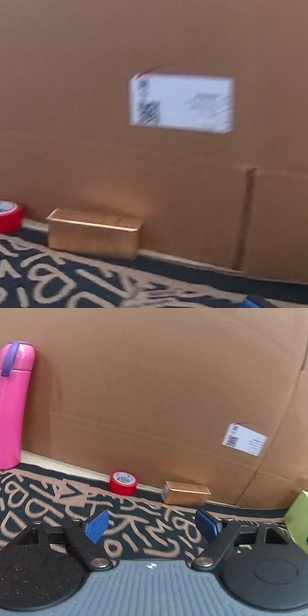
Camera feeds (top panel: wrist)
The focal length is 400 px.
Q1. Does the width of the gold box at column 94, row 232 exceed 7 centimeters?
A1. no

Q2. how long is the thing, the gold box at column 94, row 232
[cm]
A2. 8.3 centimeters

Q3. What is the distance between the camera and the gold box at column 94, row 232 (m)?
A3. 0.350 meters

